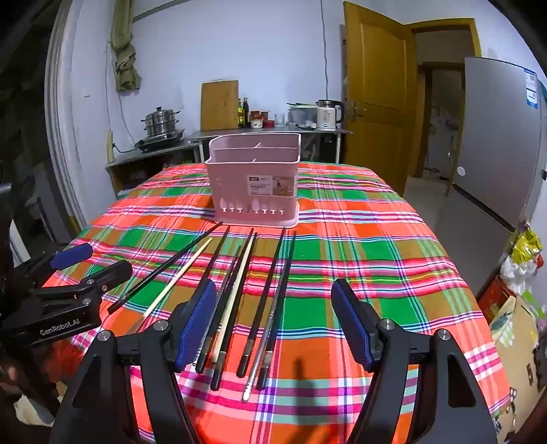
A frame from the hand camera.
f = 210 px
What depth would a depth sensor at the camera report for the spot at [132, 277] (inches)? Format: JSON
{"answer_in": 9.7}

From the camera's point of view, is the spot at [137, 255] or the spot at [186, 288] farther away? Format: JSON
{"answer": "spot at [137, 255]"}

Which is further off, the spot at [370, 253] or the spot at [203, 146]? Format: JSON
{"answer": "spot at [203, 146]"}

What distance separates the spot at [336, 236] from the camera (inches)? Format: JSON
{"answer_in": 12.4}

The spot at [230, 191] is how far from the camera (inches)? Format: JSON
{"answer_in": 12.9}

What's the distance between the spot at [132, 277] and the spot at [230, 191] (inches)? Format: JSON
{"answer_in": 7.9}

I want to know how far the spot at [203, 146] is from the spot at [336, 236]. (Unit: inches) Format: JSON
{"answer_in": 50.9}

